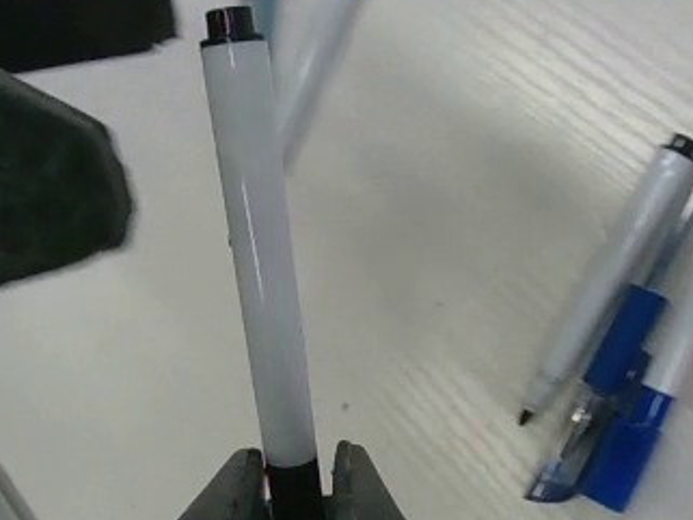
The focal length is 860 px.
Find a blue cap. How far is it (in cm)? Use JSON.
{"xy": [627, 445], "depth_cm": 21.9}
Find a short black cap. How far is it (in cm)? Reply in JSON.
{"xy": [229, 24], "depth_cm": 12.4}
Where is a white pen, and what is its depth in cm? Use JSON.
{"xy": [335, 14], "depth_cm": 27.4}
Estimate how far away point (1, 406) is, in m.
0.357
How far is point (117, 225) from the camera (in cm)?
8.3
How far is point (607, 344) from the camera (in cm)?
22.5
